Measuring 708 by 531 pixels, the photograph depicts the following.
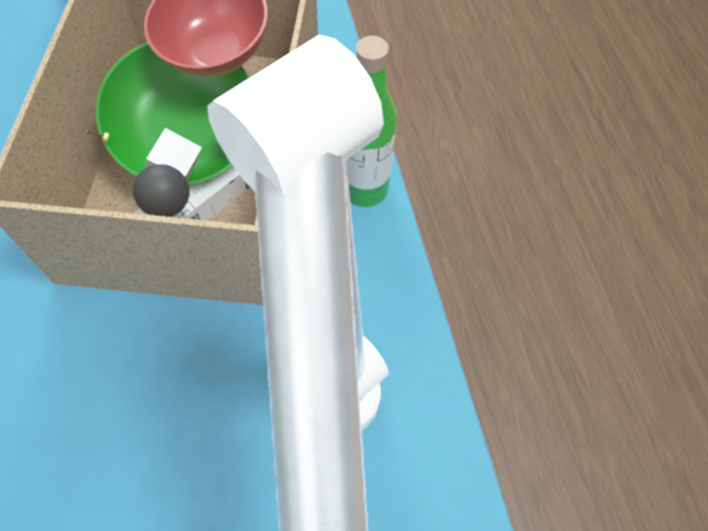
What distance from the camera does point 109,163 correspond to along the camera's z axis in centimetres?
81.0

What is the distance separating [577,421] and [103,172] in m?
1.082

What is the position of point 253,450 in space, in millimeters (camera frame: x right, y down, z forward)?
(-103, 189, 653)

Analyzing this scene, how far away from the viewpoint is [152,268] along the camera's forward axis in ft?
2.193

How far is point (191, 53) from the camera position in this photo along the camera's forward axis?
746 mm

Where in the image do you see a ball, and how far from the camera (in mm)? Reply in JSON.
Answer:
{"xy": [161, 190], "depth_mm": 634}

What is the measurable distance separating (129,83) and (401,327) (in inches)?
17.06

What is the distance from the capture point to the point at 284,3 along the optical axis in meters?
0.811

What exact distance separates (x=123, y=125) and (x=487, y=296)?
0.985 meters

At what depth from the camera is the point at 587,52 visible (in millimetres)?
1875

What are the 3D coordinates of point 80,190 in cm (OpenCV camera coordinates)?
(-32.8, -9.0, 76.6)

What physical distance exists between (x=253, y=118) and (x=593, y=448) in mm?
1285

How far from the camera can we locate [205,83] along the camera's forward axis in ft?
2.571

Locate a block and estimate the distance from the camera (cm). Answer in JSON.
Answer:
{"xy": [174, 153], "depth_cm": 68.4}

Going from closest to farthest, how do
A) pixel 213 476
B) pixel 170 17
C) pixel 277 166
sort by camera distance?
1. pixel 277 166
2. pixel 213 476
3. pixel 170 17

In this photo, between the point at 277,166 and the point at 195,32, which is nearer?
the point at 277,166

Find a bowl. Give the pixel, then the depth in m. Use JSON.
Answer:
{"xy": [205, 33], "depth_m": 0.756}

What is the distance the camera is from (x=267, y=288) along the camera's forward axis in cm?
30.9

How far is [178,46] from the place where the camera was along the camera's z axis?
0.743m

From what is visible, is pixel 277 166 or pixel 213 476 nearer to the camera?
pixel 277 166
